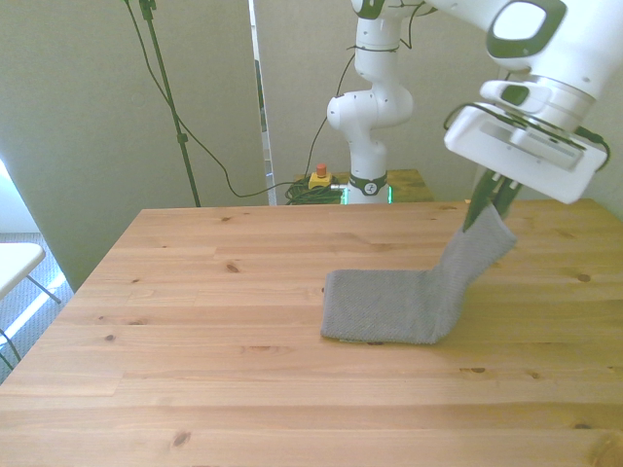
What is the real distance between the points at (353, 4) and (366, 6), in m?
0.035
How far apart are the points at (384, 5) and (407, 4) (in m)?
0.053
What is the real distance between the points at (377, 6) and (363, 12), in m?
0.030
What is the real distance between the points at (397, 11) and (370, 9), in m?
0.065
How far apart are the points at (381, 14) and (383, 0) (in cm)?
3.5
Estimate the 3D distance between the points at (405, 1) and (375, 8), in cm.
6.5
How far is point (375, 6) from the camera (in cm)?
78.3
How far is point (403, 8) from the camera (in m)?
0.804
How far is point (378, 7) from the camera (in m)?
0.787
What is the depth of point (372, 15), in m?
0.807
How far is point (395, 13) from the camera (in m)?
0.815
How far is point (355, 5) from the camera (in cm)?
80.0
